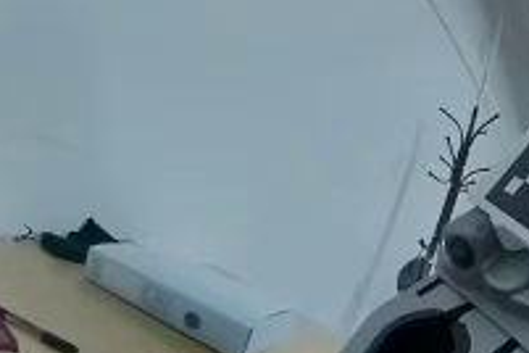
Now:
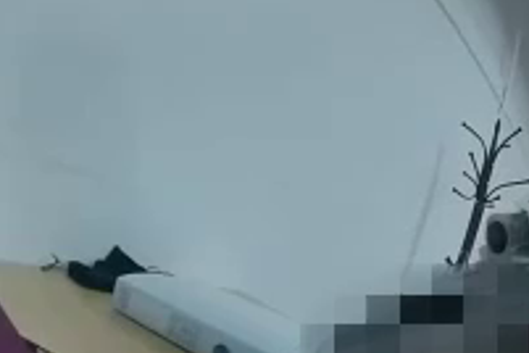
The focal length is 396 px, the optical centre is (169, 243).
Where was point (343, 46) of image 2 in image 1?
[323, 24]
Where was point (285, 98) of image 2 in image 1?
[263, 74]
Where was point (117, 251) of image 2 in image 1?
[90, 223]
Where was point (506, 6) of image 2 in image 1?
out of view
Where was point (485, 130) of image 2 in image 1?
[463, 115]
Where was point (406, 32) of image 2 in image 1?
[387, 15]
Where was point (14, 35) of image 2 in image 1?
out of view
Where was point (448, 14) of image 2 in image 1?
out of view
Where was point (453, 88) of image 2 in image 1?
[433, 72]
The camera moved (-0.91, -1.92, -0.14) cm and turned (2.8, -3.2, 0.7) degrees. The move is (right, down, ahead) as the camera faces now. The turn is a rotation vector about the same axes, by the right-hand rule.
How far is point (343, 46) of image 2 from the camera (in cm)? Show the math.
Match in image 1: (323, 24)
Lens distortion: too large to triangulate
Estimated depth ≈ 112.2 cm
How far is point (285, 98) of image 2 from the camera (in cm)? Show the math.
Match in image 1: (263, 74)
Lens distortion: too large to triangulate
Estimated depth ≈ 105.2 cm
